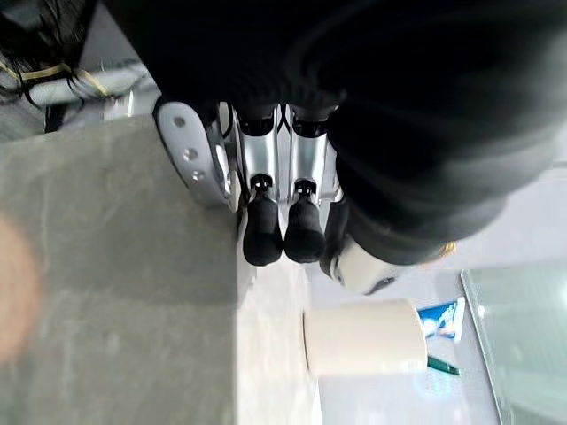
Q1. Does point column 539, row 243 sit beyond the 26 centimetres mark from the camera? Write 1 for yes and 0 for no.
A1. 1

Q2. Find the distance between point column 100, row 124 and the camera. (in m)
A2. 0.157 metres from the camera.

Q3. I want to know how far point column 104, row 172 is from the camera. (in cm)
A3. Looks like 14.5 centimetres.

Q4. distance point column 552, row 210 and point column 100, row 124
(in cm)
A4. Estimated: 76.7 centimetres.

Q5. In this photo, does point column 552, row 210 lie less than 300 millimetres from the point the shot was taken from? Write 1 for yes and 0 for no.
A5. 0

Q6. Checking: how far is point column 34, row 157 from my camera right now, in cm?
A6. It's about 15.5 centimetres away.

